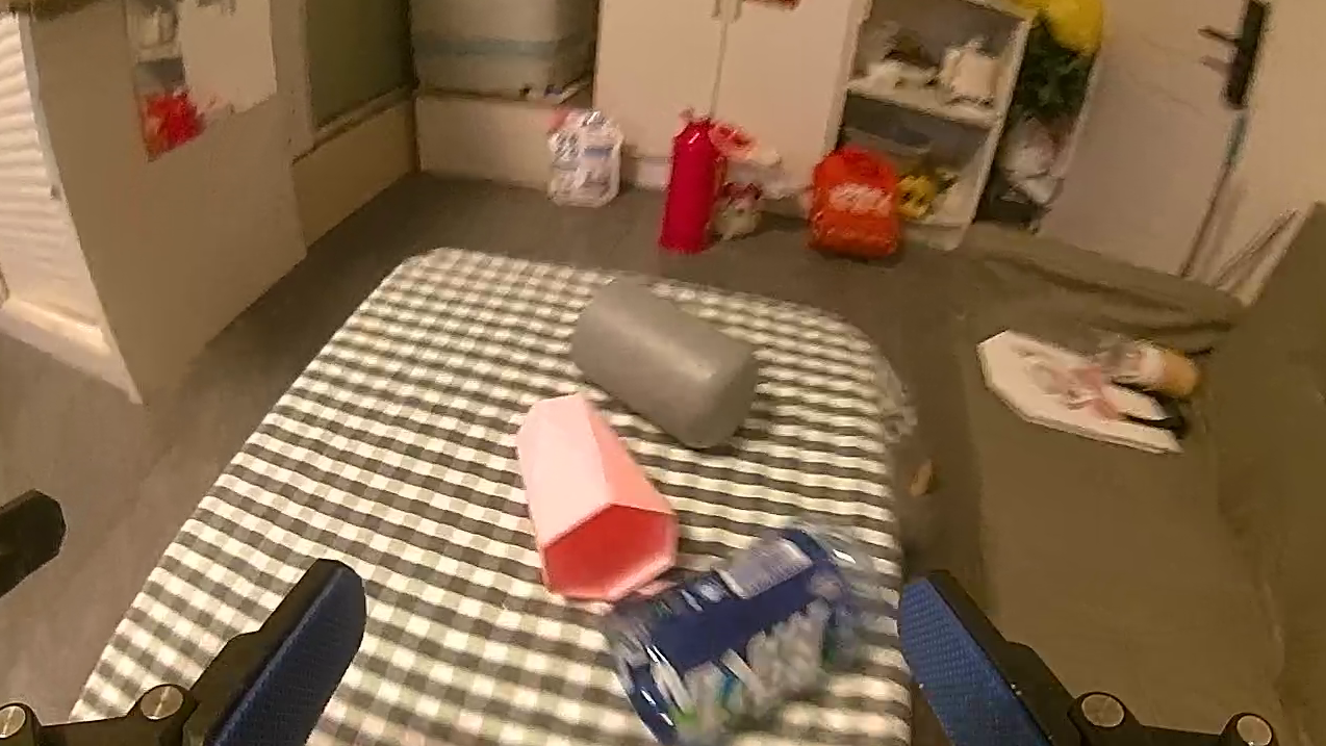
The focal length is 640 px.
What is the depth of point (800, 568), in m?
0.25
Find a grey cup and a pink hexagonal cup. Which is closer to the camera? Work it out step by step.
Grey cup: at (665, 361), depth ≈ 36.4 cm
Pink hexagonal cup: at (592, 502), depth ≈ 27.4 cm
Compare the depths: 27.4 < 36.4
Closer to the camera: pink hexagonal cup
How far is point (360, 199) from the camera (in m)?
1.71
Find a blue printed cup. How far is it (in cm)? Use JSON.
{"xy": [744, 637], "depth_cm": 22.7}
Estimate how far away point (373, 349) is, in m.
0.44
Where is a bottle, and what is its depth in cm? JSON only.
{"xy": [1157, 367], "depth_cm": 78.3}
